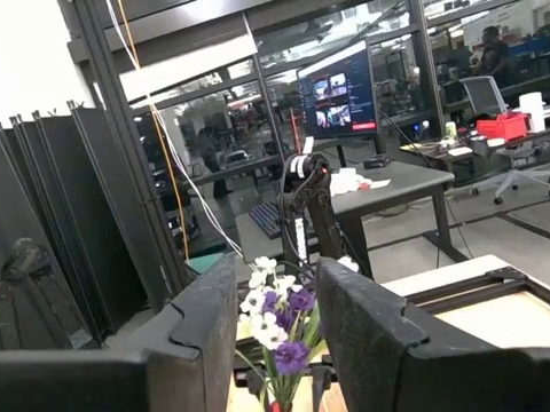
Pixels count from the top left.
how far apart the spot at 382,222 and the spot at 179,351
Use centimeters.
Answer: That's roughly 393.2 centimeters.
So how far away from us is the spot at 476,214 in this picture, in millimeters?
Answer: Around 3417 millimeters.
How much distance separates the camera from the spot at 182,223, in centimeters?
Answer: 355.1 centimeters from the camera.
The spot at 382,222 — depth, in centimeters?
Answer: That's 383.3 centimeters.
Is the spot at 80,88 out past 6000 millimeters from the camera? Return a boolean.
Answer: False
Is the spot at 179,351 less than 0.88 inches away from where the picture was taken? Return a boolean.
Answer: False
